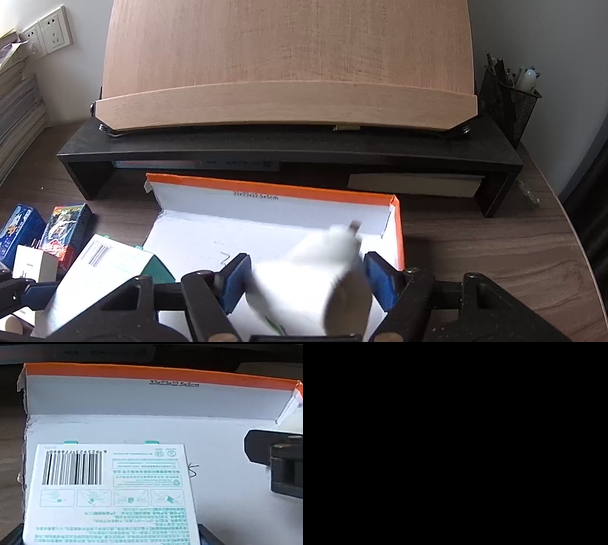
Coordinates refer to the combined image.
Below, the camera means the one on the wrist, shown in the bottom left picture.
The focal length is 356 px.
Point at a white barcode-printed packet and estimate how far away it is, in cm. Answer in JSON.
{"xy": [114, 534], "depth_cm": 12.8}
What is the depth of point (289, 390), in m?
0.273
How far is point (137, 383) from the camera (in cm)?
25.2
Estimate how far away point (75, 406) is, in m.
0.262
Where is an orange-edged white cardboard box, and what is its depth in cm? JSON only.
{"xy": [208, 422], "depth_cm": 28.5}
